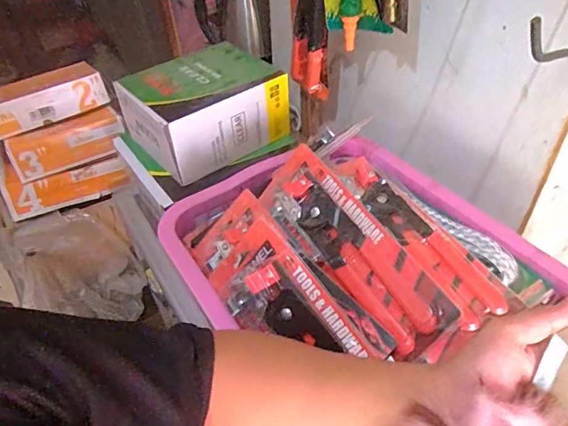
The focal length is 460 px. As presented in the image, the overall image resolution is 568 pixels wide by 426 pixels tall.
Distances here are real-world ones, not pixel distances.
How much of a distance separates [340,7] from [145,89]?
1.028 feet

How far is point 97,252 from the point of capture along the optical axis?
83.6 centimetres

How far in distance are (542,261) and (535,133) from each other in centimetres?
16.8

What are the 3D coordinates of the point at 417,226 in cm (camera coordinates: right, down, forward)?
(13.6, 1.4, 46.9)

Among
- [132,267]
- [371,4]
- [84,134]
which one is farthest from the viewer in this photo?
[132,267]

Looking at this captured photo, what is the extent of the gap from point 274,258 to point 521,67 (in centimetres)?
37.3

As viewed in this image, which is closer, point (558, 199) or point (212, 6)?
point (558, 199)

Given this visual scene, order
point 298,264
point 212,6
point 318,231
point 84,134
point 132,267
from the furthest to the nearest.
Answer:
point 212,6 → point 132,267 → point 84,134 → point 318,231 → point 298,264

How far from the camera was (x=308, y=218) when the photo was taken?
46.6 cm

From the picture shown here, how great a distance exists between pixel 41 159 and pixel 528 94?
73.4cm

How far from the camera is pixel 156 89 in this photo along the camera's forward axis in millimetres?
611

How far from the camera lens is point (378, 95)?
803 mm

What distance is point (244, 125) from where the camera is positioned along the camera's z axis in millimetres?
634

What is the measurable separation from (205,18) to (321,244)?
35.52 inches

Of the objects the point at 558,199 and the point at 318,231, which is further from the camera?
the point at 558,199

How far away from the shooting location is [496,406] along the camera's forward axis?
0.256 meters

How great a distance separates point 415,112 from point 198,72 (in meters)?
0.343

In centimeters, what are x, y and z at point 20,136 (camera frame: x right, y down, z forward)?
(-45.6, -13.2, 78.4)

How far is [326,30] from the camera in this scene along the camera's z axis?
768mm

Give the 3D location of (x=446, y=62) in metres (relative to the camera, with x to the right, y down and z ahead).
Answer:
(0.221, -0.205, 0.626)

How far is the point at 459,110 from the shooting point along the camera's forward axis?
64.5 cm

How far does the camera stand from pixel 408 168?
59.2cm

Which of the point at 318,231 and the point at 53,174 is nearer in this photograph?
the point at 318,231
